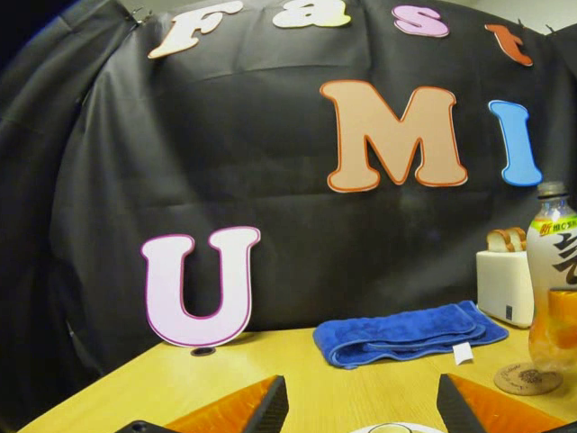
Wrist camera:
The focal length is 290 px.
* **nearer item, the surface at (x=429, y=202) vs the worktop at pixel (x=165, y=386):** worktop at pixel (x=165, y=386)
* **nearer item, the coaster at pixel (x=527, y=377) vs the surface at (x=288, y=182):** coaster at pixel (x=527, y=377)
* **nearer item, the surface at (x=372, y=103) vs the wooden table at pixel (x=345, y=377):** wooden table at pixel (x=345, y=377)
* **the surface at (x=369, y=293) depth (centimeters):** 67.5
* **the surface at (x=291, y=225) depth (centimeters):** 68.8
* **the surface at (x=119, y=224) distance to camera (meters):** 0.688
